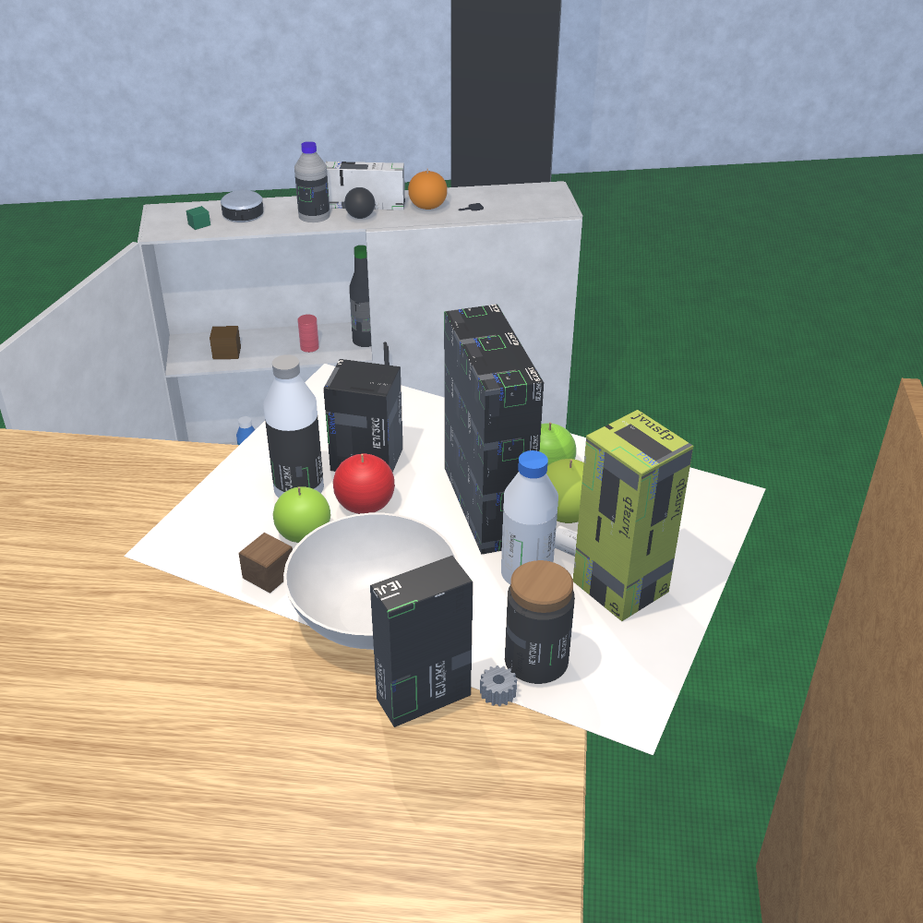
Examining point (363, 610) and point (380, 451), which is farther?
point (380, 451)

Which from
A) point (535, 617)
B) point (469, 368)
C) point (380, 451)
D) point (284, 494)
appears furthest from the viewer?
point (380, 451)

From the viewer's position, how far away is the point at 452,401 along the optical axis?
1296mm

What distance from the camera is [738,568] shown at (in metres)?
2.471

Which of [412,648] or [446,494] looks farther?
[446,494]

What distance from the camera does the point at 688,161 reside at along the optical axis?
4.094 metres

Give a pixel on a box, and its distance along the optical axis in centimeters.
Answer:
(630, 512), 111.6 centimeters

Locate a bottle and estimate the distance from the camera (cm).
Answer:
(293, 429), 128.4 cm

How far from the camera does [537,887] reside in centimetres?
96.3

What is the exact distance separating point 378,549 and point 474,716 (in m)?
0.233

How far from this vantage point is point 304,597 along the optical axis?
3.896 feet

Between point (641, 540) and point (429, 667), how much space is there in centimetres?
25.1

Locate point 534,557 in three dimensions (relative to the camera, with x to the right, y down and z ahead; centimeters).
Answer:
(7.8, 10.3, 121.2)

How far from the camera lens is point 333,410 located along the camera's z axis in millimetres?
1339

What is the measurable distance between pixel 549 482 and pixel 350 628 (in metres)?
0.258

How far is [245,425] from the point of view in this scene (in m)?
2.639

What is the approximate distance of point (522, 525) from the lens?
118.5cm

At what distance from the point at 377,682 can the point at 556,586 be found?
0.642 ft

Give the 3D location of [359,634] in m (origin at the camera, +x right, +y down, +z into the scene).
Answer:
(-0.099, 0.167, 1.100)
